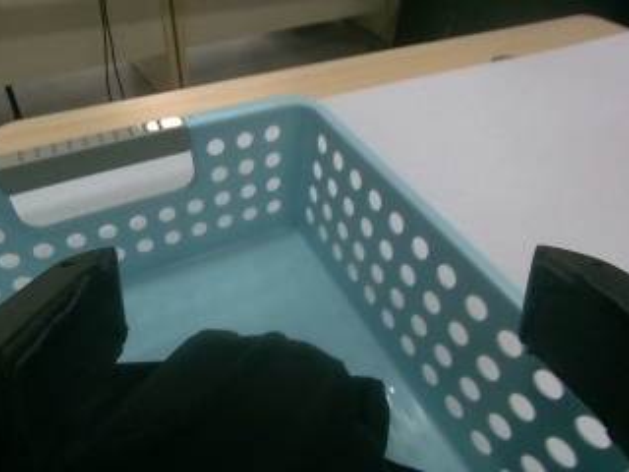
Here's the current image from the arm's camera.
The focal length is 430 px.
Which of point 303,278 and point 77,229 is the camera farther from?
point 303,278
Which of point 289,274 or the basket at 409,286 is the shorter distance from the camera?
the basket at 409,286
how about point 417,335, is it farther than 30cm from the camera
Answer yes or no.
no
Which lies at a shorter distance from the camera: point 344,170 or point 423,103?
point 344,170
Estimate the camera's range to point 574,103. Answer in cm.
~41.7cm
